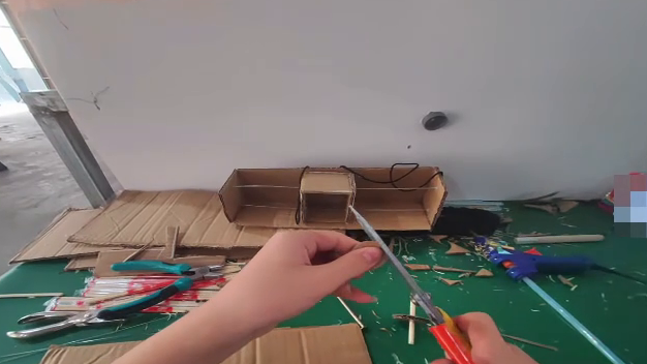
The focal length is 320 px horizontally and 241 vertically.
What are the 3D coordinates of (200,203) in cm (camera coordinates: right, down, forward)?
(-21.5, 4.8, 55.6)

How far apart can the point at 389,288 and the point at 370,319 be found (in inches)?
2.69

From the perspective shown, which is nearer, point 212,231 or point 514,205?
point 212,231

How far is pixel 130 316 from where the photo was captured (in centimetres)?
32.5

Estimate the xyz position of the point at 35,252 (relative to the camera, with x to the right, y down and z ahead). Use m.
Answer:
(-0.450, 0.140, 0.453)

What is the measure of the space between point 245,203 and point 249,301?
14.42 inches

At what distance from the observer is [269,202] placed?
525 mm

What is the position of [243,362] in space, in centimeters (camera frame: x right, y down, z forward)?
(-7.4, 22.2, 26.4)

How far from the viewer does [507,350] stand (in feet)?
0.693

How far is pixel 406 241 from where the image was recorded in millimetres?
501

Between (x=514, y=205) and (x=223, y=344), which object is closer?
(x=223, y=344)

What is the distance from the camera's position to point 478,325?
0.231m

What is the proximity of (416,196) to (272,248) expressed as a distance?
407mm

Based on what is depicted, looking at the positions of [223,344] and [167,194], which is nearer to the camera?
[223,344]

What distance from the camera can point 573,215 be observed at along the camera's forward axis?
584mm

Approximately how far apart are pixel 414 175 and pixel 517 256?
7.61 inches

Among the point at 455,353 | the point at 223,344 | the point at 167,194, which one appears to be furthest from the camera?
the point at 167,194

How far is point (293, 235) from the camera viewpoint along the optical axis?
0.213 m

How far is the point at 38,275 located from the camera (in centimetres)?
41.9

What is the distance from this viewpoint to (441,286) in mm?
394

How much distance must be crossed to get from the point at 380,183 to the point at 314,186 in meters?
0.101

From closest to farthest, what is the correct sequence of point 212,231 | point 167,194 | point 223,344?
point 223,344 → point 212,231 → point 167,194

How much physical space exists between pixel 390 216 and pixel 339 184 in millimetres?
113
